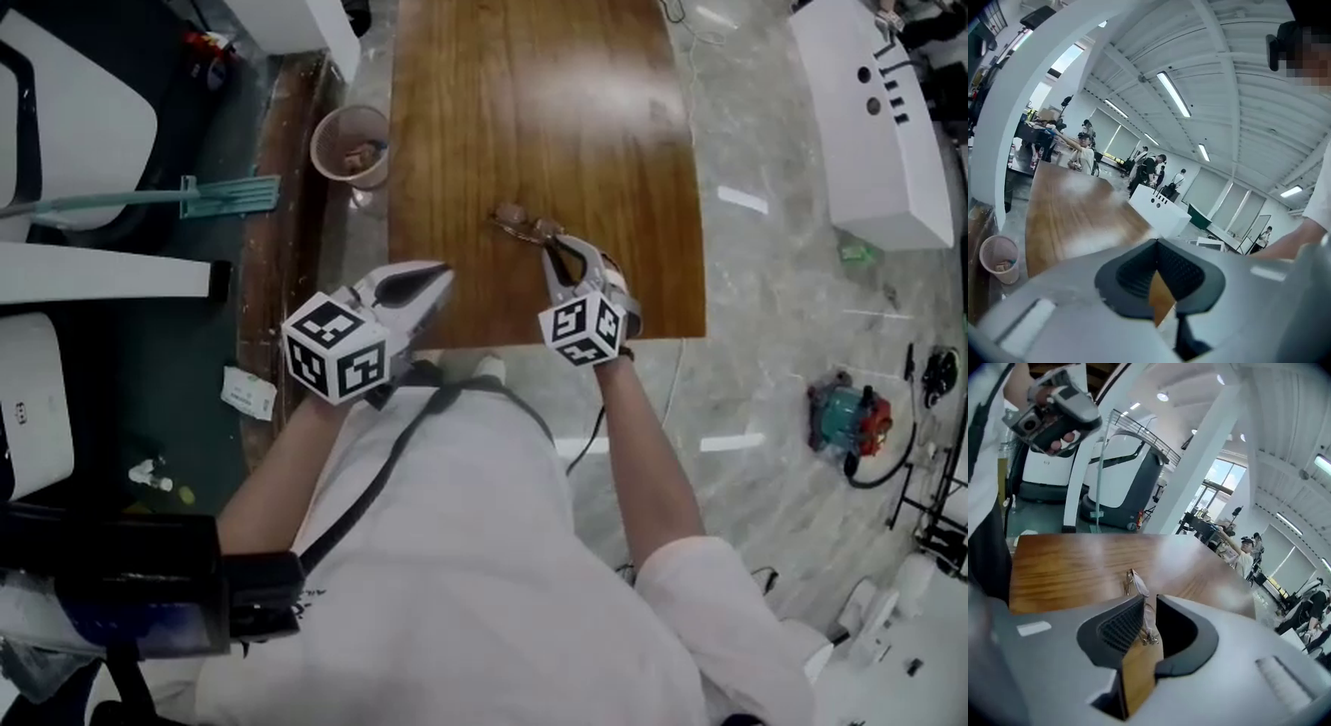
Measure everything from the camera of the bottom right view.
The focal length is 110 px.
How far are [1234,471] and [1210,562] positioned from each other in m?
6.708

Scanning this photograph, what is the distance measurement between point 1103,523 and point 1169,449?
24.420ft

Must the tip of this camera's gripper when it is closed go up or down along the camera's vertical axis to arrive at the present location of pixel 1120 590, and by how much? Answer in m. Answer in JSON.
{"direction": "down", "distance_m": 0.040}

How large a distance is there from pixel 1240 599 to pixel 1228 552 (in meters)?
5.217

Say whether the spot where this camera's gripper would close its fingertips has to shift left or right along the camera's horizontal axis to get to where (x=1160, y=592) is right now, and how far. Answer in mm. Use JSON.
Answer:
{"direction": "right", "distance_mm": 32}

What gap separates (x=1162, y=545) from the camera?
44.1 centimetres

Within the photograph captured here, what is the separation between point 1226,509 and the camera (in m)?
4.535

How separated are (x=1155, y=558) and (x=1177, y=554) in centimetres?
14.1

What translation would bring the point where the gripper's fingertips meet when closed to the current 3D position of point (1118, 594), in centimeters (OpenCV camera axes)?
(-5.3, 4.5, 8.4)

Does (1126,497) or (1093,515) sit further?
(1126,497)

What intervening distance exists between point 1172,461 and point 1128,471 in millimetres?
7323

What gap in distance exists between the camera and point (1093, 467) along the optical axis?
1.285 meters

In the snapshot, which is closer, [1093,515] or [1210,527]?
[1093,515]

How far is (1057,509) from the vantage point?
3.194 feet

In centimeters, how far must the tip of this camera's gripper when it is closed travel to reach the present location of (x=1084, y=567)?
16.1

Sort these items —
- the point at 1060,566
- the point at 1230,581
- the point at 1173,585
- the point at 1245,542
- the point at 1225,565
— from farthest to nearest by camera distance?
the point at 1245,542, the point at 1225,565, the point at 1230,581, the point at 1173,585, the point at 1060,566

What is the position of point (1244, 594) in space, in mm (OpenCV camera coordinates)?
(485, 260, 414)

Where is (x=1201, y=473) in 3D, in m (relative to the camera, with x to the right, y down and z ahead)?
(0.485, -0.673, 0.841)

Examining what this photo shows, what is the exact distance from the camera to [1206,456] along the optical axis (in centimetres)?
73.8

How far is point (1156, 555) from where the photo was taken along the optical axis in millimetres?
359

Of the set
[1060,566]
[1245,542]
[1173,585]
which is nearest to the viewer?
[1060,566]

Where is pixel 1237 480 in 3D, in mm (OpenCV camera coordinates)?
(4479, -3209, 4010)

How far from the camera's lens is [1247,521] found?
3805 mm

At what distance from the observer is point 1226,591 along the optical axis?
368 millimetres

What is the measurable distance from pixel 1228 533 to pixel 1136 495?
235.6 cm

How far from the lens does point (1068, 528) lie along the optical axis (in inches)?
29.00

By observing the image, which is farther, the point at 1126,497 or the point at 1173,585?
the point at 1126,497
